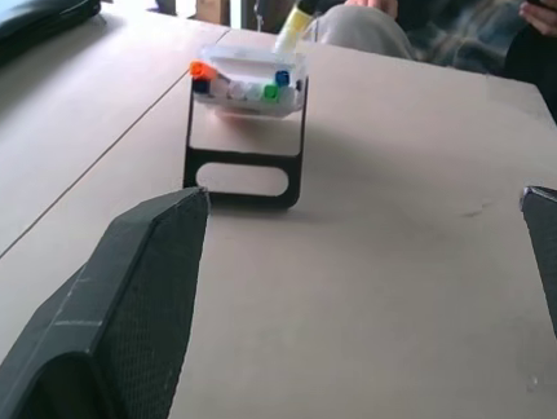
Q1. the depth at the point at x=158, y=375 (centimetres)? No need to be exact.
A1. Depth: 8 cm.

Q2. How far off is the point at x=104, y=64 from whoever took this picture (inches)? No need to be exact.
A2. The point at x=104, y=64 sits about 19 in away.

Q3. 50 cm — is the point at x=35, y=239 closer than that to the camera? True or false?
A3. true

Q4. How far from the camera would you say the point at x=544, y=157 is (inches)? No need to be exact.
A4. The point at x=544, y=157 sits about 17 in away.

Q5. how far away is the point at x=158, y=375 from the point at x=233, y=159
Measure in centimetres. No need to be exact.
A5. approx 25 cm

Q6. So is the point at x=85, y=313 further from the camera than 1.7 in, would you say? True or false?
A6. true

